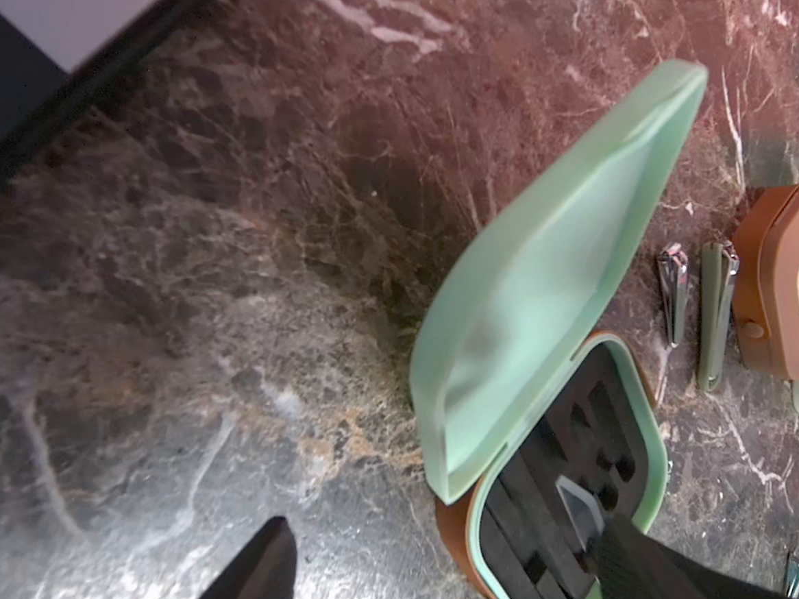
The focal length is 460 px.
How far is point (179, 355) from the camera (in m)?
0.119
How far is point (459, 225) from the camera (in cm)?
17.1
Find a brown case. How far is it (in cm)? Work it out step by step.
Position in the image: (786, 291)
Edges: (782, 377), (786, 185)
Size in the image = sqrt((786 - 782)^2 + (377 - 185)^2) = 192 px
Real size: about 12.2 cm
Depth = focal length * real size / size in the image = 460 * 12.2 / 192 = 29.2 cm
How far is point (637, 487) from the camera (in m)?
0.227
